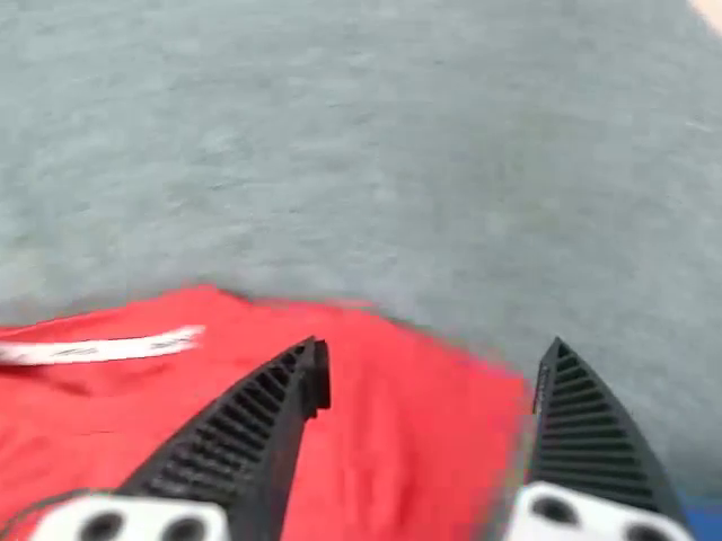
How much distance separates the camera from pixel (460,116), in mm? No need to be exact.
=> 281 mm.
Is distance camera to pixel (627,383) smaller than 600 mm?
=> Yes.
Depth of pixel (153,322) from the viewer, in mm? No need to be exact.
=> 271 mm.
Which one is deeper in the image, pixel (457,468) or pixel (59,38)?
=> Pixel (59,38).
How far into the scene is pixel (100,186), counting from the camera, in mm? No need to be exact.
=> 291 mm.
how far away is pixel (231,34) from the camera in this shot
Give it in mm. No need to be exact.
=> 293 mm.
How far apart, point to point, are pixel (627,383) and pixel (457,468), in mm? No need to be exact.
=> 96 mm.
